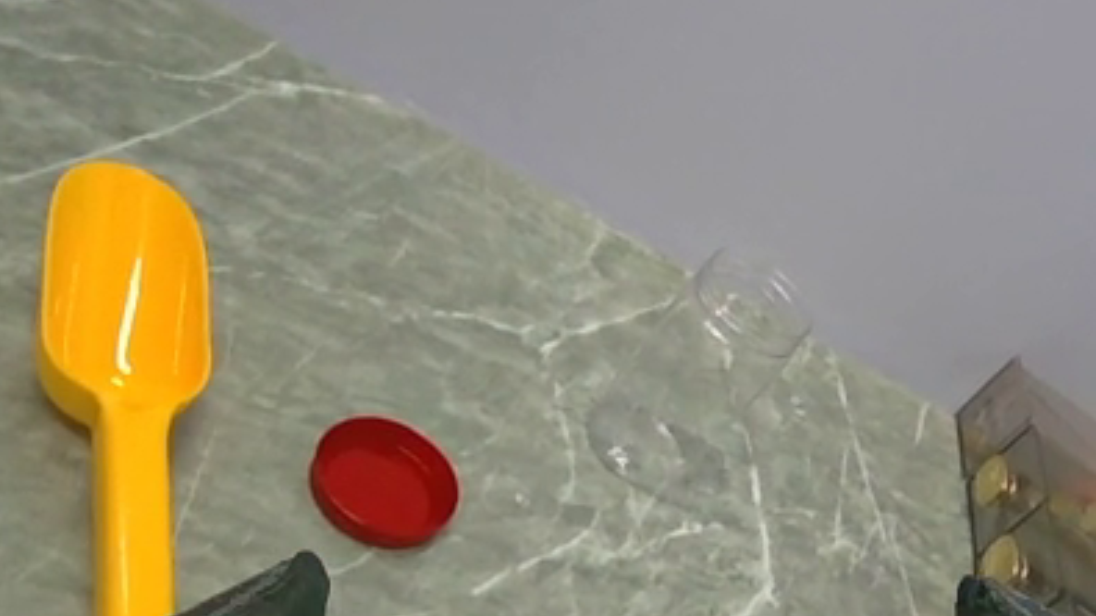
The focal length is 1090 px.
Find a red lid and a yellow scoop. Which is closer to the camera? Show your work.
Red lid: pixel (381, 478), depth ≈ 48.3 cm
Yellow scoop: pixel (126, 278), depth ≈ 40.9 cm
Depths: 40.9 < 48.3
Closer: yellow scoop
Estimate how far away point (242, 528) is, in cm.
43.0
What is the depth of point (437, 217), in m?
0.629
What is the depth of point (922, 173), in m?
0.706
